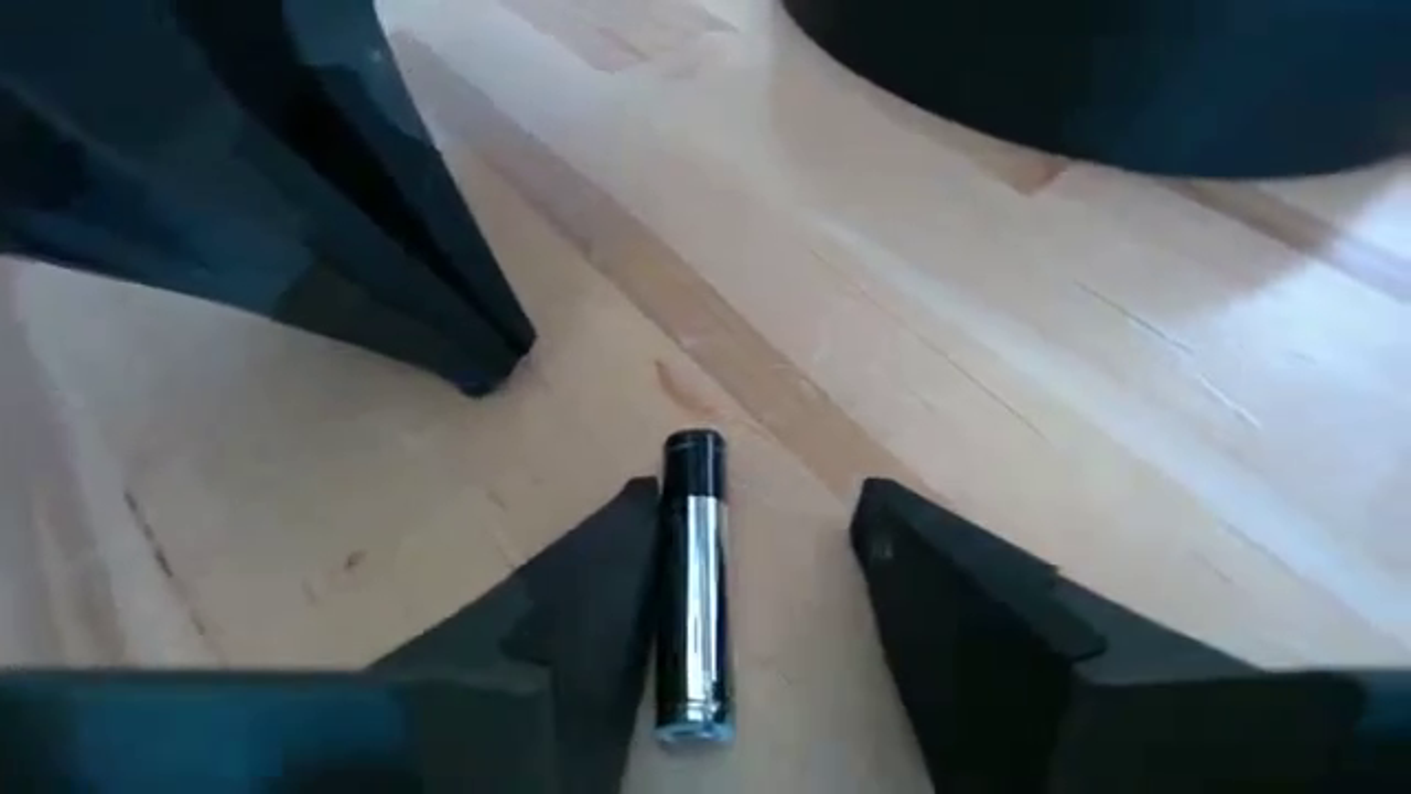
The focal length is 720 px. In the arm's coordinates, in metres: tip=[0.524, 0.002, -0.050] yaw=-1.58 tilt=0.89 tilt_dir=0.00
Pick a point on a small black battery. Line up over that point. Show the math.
Small black battery: at (688, 578)
Spot straight below the gripper: (772, 522)
Gap right in the image ≈ -0.012 m
Gap up in the image ≈ -0.010 m
Image right, in the arm's axes = (cos(yaw), sin(yaw)) = (cos(-1.58), sin(-1.58)) = (-0.009, -1.000)
Image up, in the arm's axes = (-sin(yaw), cos(yaw)) = (1.000, -0.009)
Move = gap right · image right + gap up · image up = -0.012 · (-0.009, -1.000) + (-0.010) · (1.000, -0.009) = (-0.010, 0.012) m
New position = tip + move = (0.524, 0.002) + (-0.010, 0.012) = (0.514, 0.014) m
Distance to move = √((-0.010)² + 0.012²) = 0.016 m
Lined up to begin with (within 0.02 m)? 0.016 < 0.02, so yes
